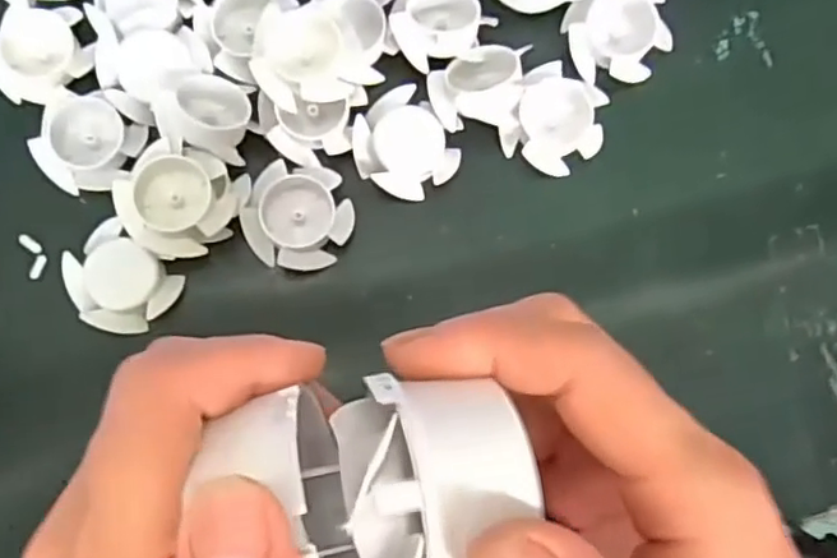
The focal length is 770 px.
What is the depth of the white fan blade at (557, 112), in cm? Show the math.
Opposite edges: (558, 62), (558, 177)
Actual span ~ 4.5 cm
Span in the image = 177 - 62 = 115 px
Depth = focal length * actual span / span in the image = 770 * 4.5 / 115 = 30.1 cm
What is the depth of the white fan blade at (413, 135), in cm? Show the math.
Opposite edges: (381, 96), (441, 184)
Actual span ~ 4.1 cm
Span in the image = sqrt((441 - 381)**2 + (184 - 96)**2) = 107 px
Depth = focal length * actual span / span in the image = 770 * 4.1 / 107 = 29.5 cm
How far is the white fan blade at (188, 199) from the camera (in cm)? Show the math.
Opposite edges: (135, 163), (230, 235)
Actual span ~ 4.4 cm
Span in the image = sqrt((230 - 135)**2 + (235 - 163)**2) = 119 px
Depth = focal length * actual span / span in the image = 770 * 4.4 / 119 = 28.5 cm
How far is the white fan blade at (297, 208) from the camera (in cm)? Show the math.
Opposite edges: (238, 215), (355, 216)
Actual span ~ 4.4 cm
Span in the image = sqrt((355 - 238)**2 + (216 - 215)**2) = 117 px
Depth = focal length * actual span / span in the image = 770 * 4.4 / 117 = 29.0 cm
